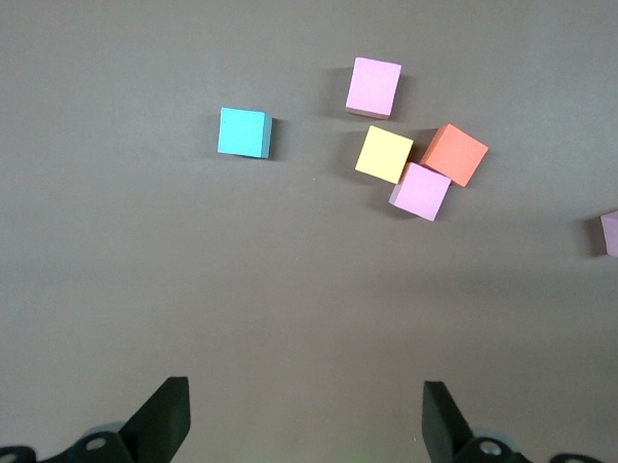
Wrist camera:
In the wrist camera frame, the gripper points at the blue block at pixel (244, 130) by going up.
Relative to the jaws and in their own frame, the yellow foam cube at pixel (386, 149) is 83 mm right, 165 mm up and 381 mm forward.
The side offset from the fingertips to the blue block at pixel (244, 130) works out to 107 mm left.
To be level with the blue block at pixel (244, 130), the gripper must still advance 385 mm.
